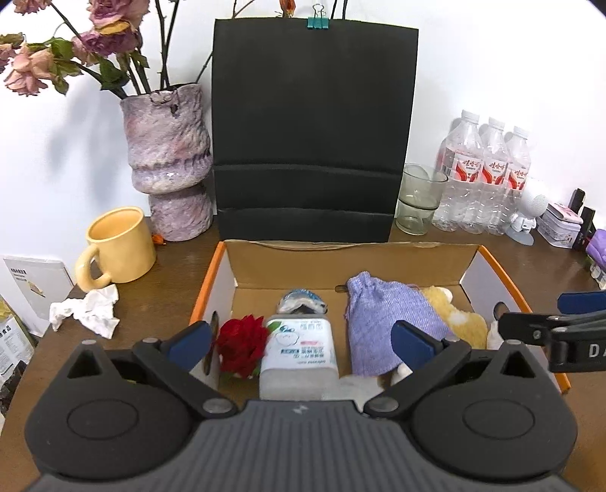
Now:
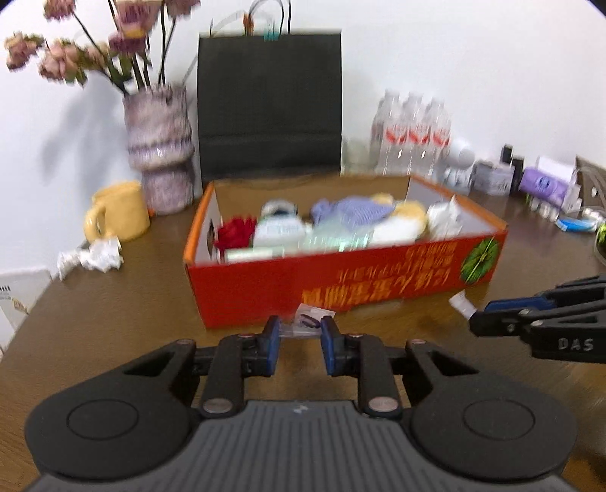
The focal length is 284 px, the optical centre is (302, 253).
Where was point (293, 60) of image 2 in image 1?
[348, 63]
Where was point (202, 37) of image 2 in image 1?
[219, 18]
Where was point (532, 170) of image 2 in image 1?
[602, 234]
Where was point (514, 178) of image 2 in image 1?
[580, 232]
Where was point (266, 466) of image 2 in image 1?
on the gripper
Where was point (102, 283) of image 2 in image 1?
hidden
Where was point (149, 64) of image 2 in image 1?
[144, 64]
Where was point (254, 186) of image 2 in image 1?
[278, 248]
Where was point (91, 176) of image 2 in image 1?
[99, 177]
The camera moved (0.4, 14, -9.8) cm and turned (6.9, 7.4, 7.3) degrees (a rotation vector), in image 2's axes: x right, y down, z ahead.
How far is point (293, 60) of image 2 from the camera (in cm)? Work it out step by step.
Match in image 1: (348, 63)
Lens distortion: too large to triangulate
Estimated depth: about 41.4 cm
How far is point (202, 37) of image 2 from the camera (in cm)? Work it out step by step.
Match in image 1: (219, 18)
Lens distortion: too large to triangulate
Estimated depth: about 36.5 cm
